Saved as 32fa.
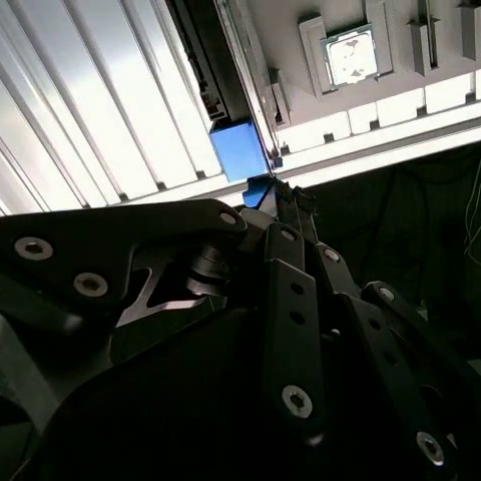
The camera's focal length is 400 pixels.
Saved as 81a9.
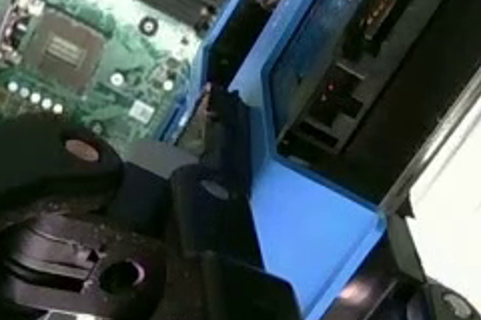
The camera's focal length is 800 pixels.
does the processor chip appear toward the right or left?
left

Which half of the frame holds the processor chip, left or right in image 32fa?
right

